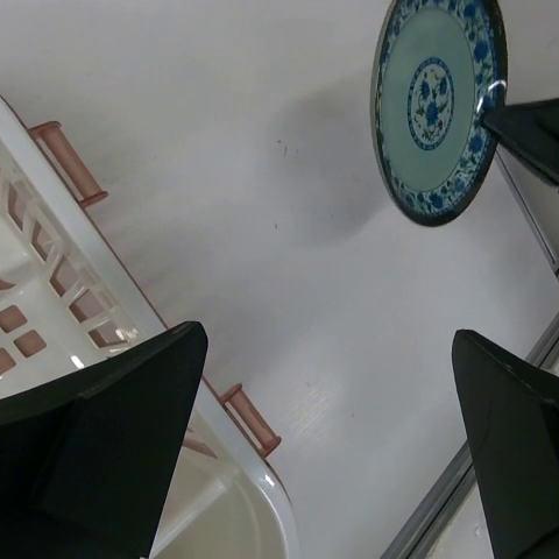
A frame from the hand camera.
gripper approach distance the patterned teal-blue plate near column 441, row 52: 217 mm
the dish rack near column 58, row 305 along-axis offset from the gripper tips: 117 mm
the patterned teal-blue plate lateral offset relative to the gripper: 66 mm to the right
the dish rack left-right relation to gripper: left
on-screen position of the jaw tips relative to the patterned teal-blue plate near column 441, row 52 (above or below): below
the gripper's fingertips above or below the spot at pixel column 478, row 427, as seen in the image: above
